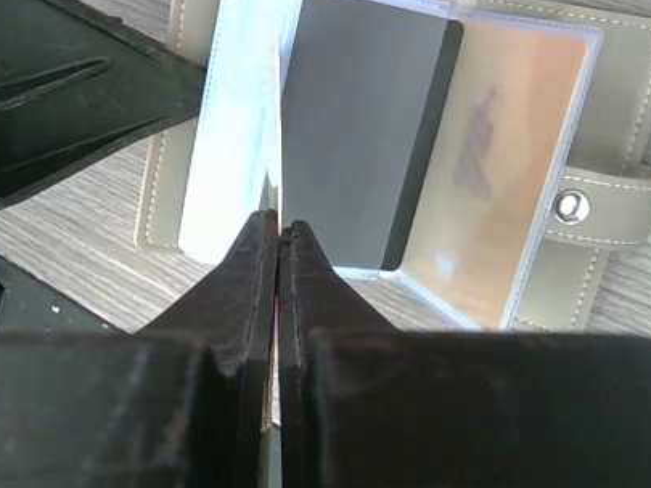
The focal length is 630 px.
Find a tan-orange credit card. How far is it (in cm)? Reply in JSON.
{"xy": [521, 77], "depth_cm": 17.4}
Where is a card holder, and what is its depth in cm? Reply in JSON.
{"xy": [606, 199], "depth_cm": 16.9}
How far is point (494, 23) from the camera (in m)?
0.185
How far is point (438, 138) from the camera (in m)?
0.198
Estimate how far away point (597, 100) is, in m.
0.192
